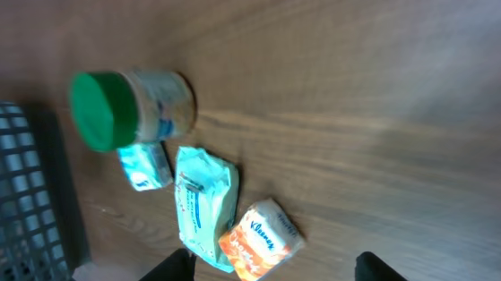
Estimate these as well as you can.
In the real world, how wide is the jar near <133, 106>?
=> 0.060 m.
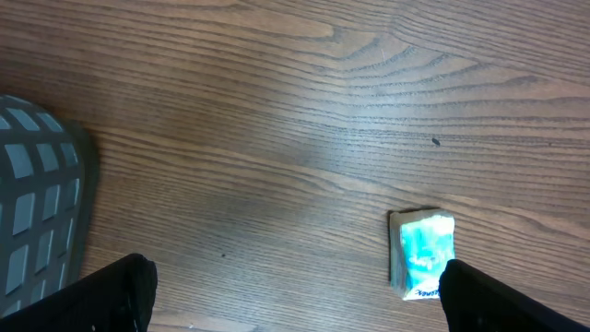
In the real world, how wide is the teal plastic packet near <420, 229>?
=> 0.051 m.
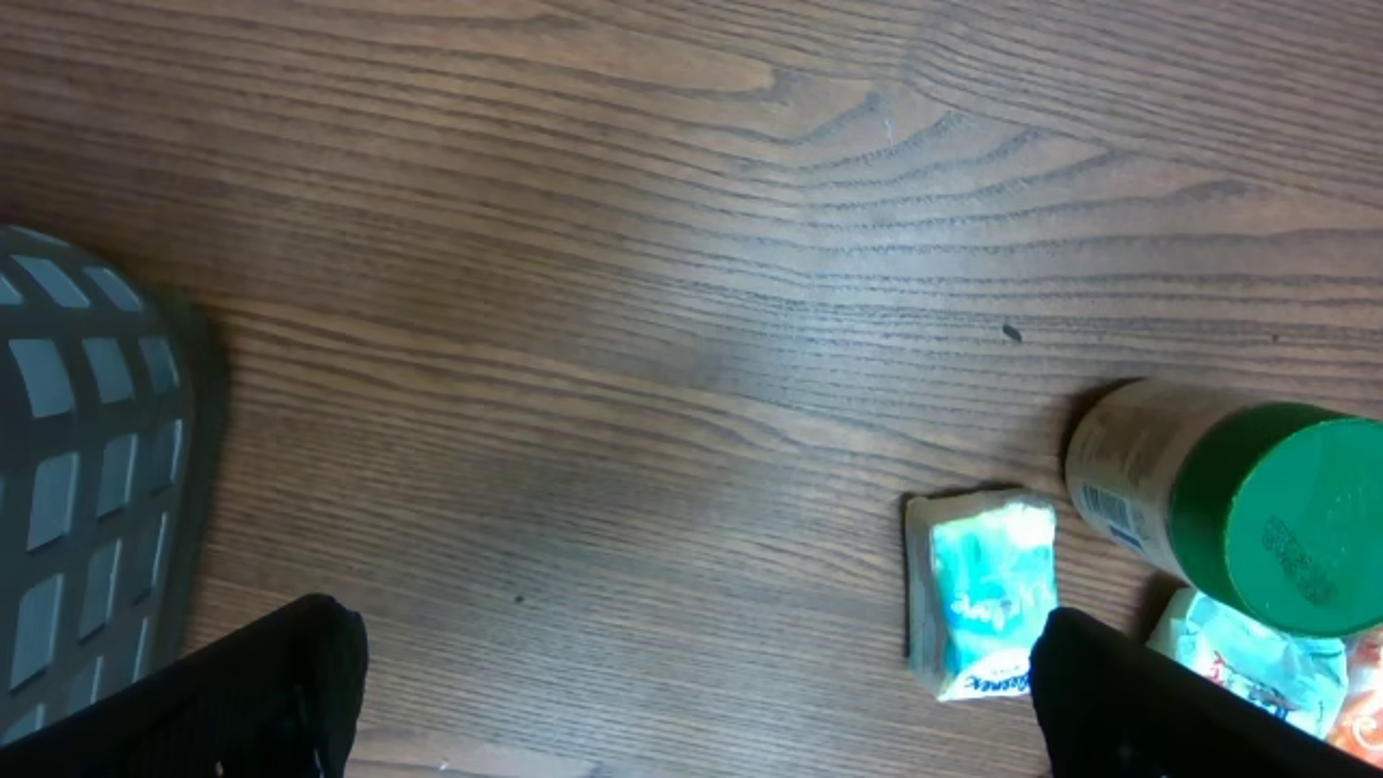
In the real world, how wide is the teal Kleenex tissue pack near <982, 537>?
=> 0.051 m.
